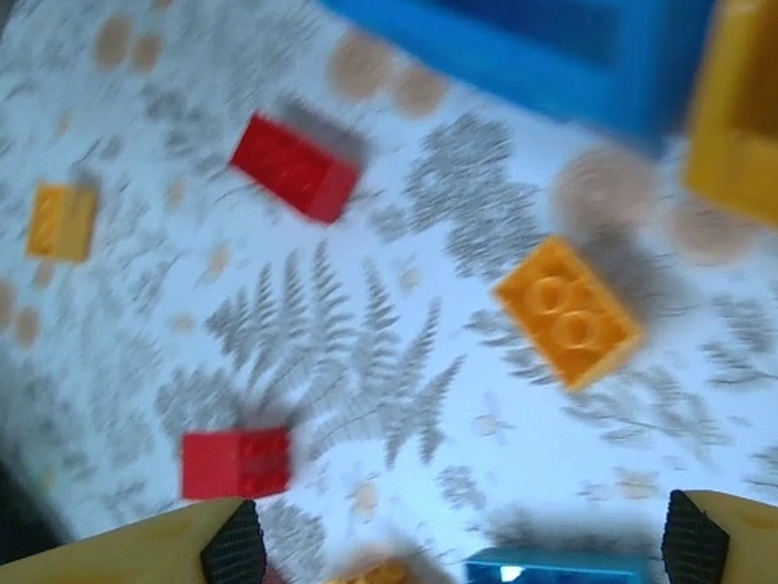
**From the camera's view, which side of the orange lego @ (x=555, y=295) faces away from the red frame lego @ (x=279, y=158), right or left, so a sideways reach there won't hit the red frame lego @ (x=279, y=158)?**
Right.

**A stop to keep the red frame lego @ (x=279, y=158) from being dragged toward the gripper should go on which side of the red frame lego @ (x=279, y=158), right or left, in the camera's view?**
Right.

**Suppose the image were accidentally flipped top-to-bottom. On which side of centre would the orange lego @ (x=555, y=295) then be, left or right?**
Right.

